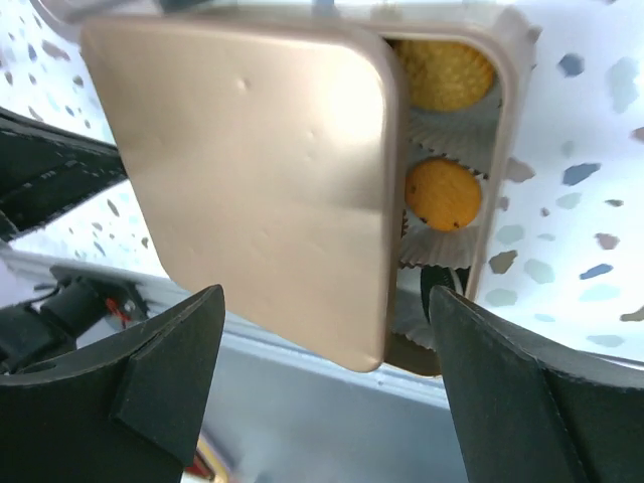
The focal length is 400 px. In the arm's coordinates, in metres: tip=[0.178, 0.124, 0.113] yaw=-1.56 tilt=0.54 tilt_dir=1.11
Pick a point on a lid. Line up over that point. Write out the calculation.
Lid: at (256, 126)
Where the gripper would land: (364, 246)
Offset right in the picture ~ -0.055 m
Offset up in the picture ~ 0.044 m
Picture right, in the arm's axes = (cos(yaw), sin(yaw)) = (cos(-1.56), sin(-1.56)) = (0.011, -1.000)
Picture up, in the arm's axes = (-sin(yaw), cos(yaw)) = (1.000, 0.011)
Move = offset right * picture right + offset up * picture up = -0.055 * (0.011, -1.000) + 0.044 * (1.000, 0.011) = (0.043, 0.055) m
Target = tip + move = (0.178, 0.124) + (0.043, 0.055) = (0.221, 0.179) m
Length of the move = sqrt(0.043**2 + 0.055**2) = 0.070 m
Already lined up (within 0.02 m)? 0.070 >= 0.02, so no
